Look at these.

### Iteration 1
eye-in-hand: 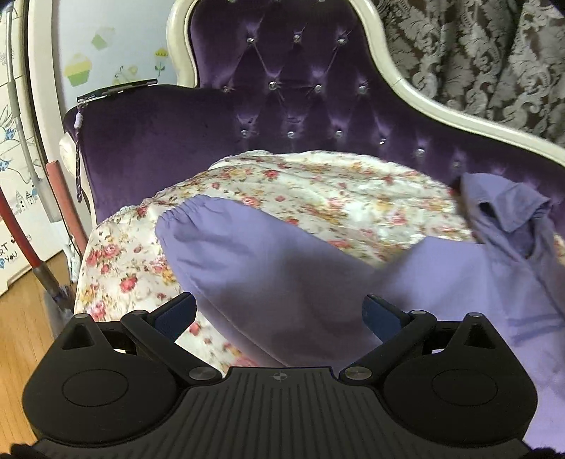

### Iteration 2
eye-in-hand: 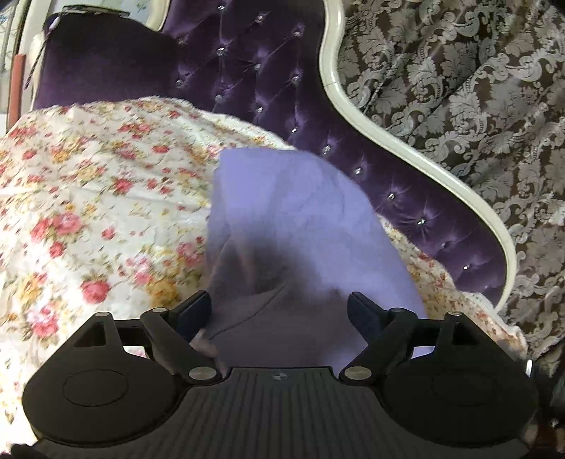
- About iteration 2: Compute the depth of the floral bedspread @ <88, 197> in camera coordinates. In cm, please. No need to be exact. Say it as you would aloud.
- Twenty centimetres
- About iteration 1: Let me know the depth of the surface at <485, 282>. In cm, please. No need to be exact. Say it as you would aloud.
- Fifteen centimetres
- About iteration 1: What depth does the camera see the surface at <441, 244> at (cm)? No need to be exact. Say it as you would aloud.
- Seventeen centimetres
